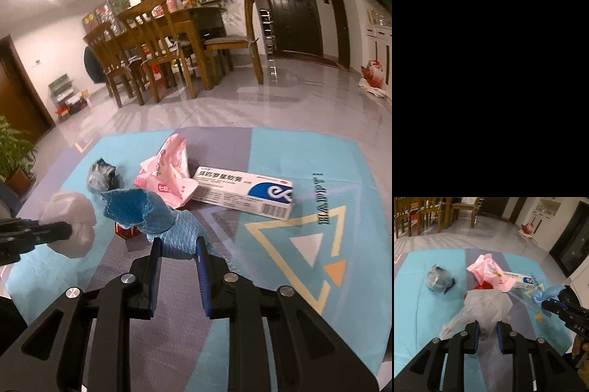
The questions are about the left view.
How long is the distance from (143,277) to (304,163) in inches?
11.13

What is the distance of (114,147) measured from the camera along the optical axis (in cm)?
41.7

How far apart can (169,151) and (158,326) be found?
0.723ft

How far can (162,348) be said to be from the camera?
5.61 inches

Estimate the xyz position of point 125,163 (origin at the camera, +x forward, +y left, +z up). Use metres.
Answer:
(0.354, 0.142, 0.066)

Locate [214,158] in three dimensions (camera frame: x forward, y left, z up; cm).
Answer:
(30.6, -3.1, 6.3)

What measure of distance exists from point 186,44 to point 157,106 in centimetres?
58.9

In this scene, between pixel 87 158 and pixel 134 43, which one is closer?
pixel 87 158

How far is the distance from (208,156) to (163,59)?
1.294m

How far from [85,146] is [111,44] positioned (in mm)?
1327

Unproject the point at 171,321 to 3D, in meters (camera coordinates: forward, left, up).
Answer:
(0.162, 0.024, -0.131)

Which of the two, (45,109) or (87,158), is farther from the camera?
(45,109)

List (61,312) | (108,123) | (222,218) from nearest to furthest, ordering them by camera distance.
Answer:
(61,312), (222,218), (108,123)

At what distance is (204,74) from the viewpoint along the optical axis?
4.255 feet

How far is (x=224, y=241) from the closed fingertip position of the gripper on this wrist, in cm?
9.3

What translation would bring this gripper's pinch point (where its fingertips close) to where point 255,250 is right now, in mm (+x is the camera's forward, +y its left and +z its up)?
(65, -77, -24)

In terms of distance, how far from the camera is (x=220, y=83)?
1.500 m

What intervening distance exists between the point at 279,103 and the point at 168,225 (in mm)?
1272

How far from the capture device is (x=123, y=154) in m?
0.380

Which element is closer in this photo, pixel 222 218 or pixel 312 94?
pixel 222 218

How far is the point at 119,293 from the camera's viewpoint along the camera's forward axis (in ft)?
0.210

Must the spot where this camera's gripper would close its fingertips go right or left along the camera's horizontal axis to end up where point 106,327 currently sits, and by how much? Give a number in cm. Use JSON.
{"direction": "left", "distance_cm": 2.0}

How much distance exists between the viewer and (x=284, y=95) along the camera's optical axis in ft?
3.697

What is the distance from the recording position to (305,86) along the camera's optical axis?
3.976 feet

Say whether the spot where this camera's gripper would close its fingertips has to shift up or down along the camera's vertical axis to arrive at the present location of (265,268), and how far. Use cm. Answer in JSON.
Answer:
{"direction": "down", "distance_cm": 4.1}

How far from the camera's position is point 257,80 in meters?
1.416

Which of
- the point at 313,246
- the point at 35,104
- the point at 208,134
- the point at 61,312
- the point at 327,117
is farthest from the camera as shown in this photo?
the point at 35,104
